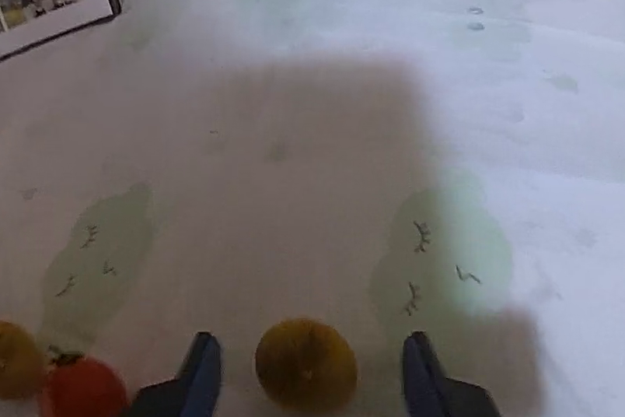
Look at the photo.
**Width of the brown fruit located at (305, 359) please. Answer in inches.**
Around 1.0 inches, I'd say.

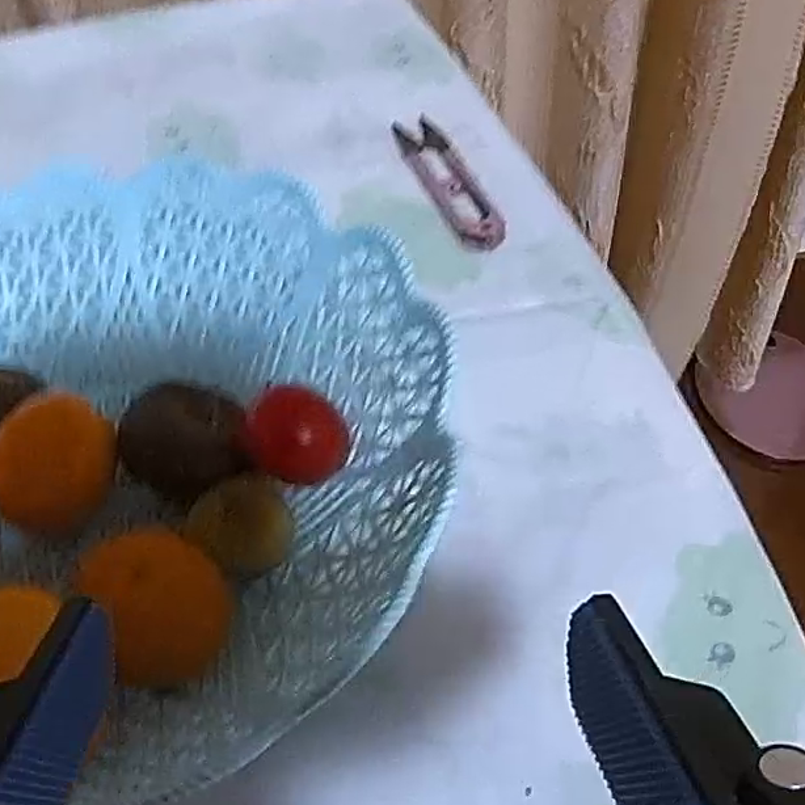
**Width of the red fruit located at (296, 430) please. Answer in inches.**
Around 1.2 inches, I'd say.

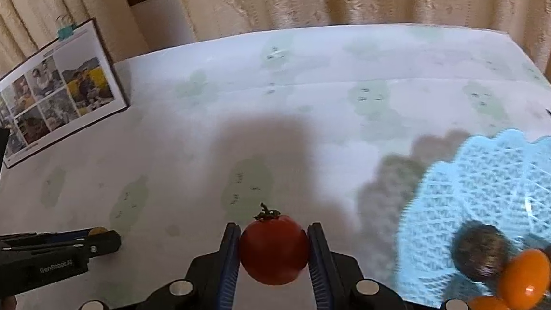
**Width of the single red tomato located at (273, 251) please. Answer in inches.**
Around 1.1 inches, I'd say.

